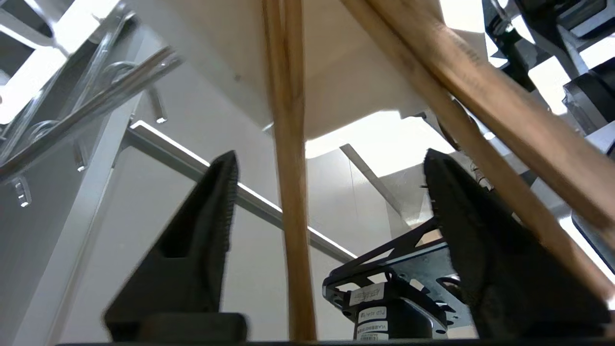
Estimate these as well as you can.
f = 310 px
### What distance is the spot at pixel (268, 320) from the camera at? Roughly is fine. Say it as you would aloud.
forty-one centimetres

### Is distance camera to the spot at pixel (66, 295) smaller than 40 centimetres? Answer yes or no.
yes

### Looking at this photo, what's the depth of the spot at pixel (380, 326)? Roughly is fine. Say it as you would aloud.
thirty centimetres

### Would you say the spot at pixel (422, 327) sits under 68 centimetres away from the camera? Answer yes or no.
yes

